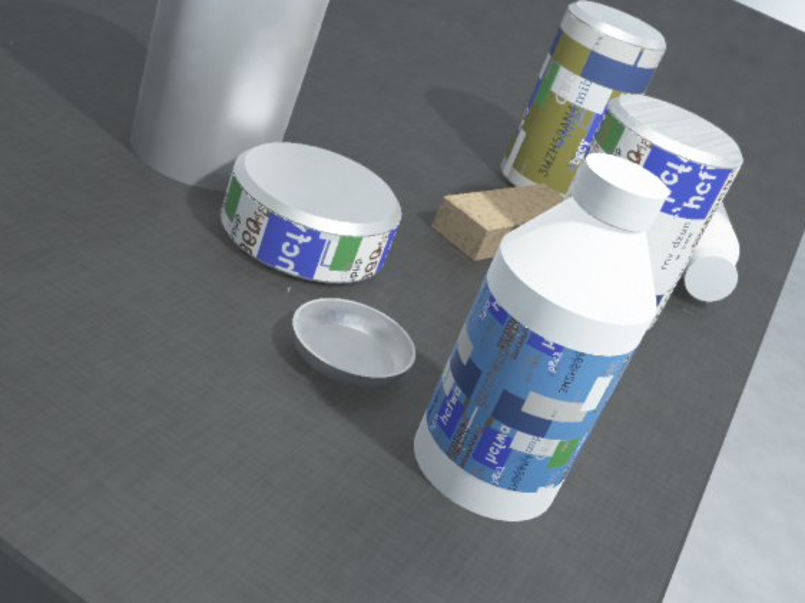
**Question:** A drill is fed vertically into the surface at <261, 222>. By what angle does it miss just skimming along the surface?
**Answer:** 0 degrees

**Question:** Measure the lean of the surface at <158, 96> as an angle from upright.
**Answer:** 1 degree

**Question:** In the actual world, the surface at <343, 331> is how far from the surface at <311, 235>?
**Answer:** 1.9 in

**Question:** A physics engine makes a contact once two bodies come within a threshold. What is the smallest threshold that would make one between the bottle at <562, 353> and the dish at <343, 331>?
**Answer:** 0.7 in

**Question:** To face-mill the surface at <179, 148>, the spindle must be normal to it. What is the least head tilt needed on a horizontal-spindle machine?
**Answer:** 2 degrees

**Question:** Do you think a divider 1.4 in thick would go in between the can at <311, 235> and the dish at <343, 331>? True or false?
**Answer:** False

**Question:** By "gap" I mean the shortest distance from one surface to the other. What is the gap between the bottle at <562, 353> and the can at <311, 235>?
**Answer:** 3.6 in

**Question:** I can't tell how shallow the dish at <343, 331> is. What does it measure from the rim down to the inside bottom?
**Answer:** 0.4 in

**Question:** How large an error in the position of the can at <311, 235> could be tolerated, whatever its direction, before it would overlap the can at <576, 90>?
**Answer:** 6.1 in

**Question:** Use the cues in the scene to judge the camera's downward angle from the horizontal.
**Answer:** 30 degrees

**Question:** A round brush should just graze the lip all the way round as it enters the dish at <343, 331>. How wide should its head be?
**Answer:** 2.0 in

